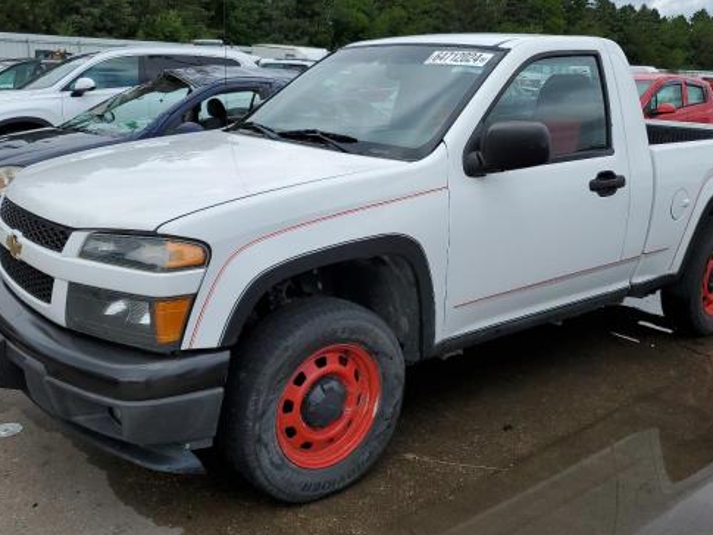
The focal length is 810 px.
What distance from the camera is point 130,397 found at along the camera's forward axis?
271 cm

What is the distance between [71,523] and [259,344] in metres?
1.02

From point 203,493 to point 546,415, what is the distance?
1791 millimetres

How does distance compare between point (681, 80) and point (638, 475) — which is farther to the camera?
point (681, 80)

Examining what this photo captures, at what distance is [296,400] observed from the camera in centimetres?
314

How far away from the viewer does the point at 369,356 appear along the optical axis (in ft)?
10.7

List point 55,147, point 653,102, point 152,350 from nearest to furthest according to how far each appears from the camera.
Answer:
point 152,350
point 55,147
point 653,102

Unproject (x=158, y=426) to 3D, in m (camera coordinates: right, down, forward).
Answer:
(-0.67, 0.54, 2.75)

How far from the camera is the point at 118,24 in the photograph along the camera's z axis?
198 feet

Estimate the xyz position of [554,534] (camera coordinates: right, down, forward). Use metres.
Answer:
(0.76, 1.02, 3.08)

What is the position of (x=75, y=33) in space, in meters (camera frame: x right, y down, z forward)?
(-19.56, -16.34, 56.90)

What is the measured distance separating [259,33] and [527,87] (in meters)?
74.5

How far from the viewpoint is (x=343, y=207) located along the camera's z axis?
3064 mm

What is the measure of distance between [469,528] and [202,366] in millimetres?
1216

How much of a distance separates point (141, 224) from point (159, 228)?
8cm

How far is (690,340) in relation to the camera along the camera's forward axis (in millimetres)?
5275

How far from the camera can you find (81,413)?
284cm

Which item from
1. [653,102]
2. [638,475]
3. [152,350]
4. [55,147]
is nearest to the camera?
[152,350]

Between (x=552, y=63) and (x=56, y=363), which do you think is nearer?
(x=56, y=363)

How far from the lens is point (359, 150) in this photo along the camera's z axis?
11.7ft

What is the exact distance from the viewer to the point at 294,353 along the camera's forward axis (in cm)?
298

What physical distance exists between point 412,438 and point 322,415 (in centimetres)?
80

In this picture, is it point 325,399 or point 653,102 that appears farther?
point 653,102
